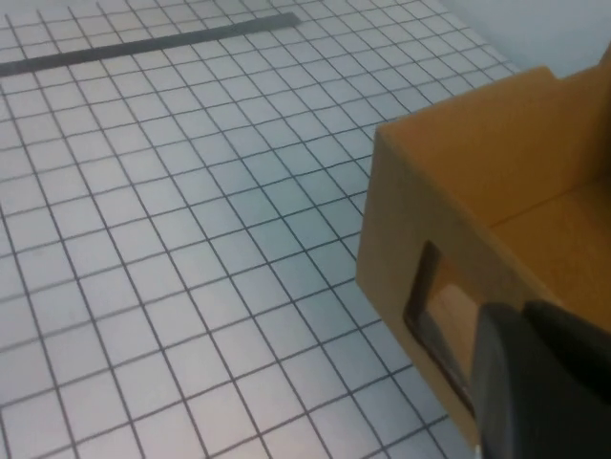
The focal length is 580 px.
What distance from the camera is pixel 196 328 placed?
16.98 inches

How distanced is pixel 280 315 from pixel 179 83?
322 mm

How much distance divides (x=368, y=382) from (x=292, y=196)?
19.9 centimetres

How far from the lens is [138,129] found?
1.892ft

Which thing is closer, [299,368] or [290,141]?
[299,368]

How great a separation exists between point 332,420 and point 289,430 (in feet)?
0.104

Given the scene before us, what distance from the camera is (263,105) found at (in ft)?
2.101

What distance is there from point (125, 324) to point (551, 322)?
1.214ft

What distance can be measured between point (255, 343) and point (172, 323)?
0.064 metres

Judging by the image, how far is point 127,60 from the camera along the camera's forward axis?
0.657 m

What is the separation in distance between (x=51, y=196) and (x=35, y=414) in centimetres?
20.0

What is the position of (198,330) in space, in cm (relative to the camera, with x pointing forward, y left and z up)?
(43.0, 7.4, -7.0)

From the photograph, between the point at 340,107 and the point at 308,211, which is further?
the point at 340,107

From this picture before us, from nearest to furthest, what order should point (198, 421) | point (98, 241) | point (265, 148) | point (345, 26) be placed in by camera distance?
point (198, 421)
point (98, 241)
point (265, 148)
point (345, 26)

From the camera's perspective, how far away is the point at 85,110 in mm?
584

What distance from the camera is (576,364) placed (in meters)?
0.090

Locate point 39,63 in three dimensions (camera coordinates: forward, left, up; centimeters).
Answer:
(62.5, 27.7, 18.5)

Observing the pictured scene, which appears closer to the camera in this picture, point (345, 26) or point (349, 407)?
point (349, 407)

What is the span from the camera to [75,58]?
2.108ft

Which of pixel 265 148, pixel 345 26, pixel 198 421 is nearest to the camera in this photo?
pixel 198 421

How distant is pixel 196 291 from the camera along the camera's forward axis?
454 mm

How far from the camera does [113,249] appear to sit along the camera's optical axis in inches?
18.52

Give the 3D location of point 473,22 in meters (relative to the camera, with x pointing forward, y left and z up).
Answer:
(0.834, -0.251, 0.306)
